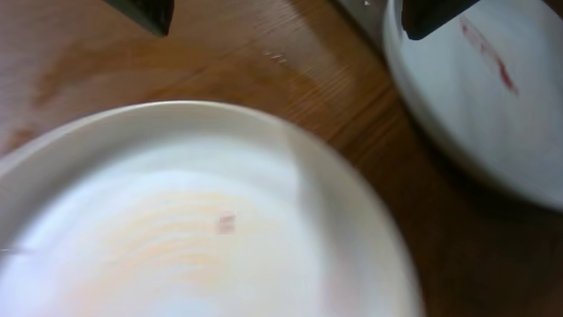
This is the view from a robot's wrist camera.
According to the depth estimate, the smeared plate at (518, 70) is 23.4 centimetres from the camera.
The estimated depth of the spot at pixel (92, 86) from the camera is 17.5 centimetres.
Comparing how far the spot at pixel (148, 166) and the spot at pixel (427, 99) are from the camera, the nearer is the spot at pixel (148, 166).
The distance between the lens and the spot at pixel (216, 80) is 19.2 centimetres.
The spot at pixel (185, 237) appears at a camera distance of 16.0 centimetres.
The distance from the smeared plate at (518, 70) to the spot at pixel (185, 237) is 24.5 centimetres.
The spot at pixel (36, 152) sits 15.1 centimetres from the camera.
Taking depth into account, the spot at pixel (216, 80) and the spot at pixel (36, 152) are 9.1 centimetres apart.
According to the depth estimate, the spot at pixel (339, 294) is 16.2 centimetres from the camera.
